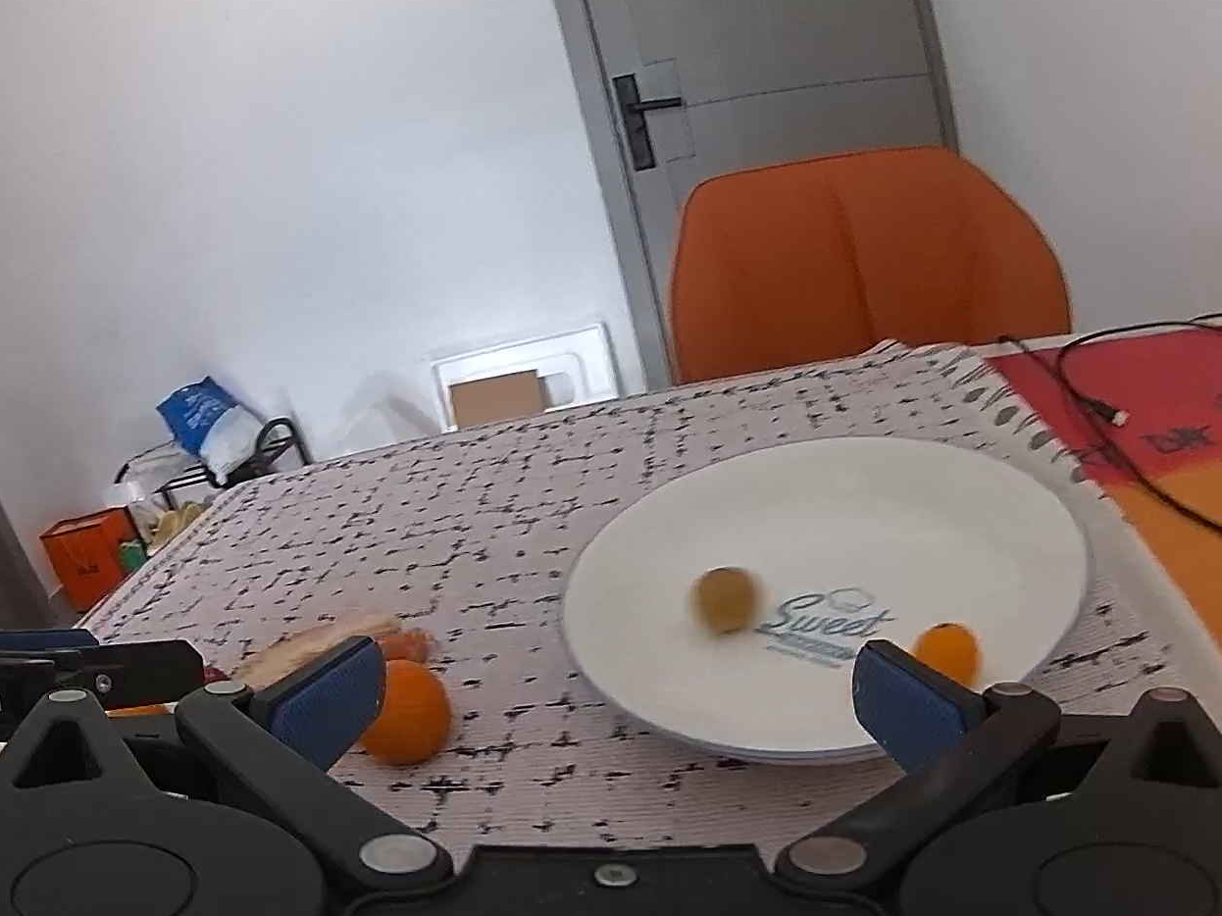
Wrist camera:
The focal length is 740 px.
If the brownish round fruit at (728, 592) were picked up and set down at the small orange fruit at (411, 726), it would have traveled across the image to the left.
Carrying the white plate at (864, 534) to the small orange fruit at (411, 726) means a horizontal move to the left in the frame.
The way the small orange fruit at (411, 726) must go, vertically in the frame, to land at the white plate at (864, 534) is up.
